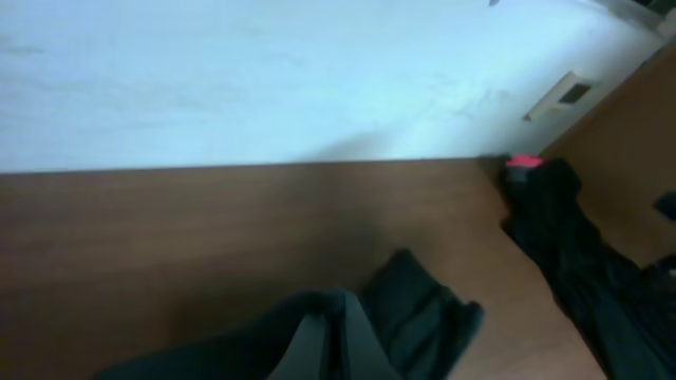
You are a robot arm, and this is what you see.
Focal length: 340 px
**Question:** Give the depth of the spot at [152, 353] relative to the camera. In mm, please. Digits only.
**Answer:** 348

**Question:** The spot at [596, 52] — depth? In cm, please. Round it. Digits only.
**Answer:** 68

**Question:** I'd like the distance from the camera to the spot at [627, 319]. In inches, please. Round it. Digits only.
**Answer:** 24

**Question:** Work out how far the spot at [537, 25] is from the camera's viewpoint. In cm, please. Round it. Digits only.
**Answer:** 55

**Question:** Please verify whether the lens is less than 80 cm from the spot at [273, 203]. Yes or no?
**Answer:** yes

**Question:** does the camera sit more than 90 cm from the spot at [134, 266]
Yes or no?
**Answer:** no

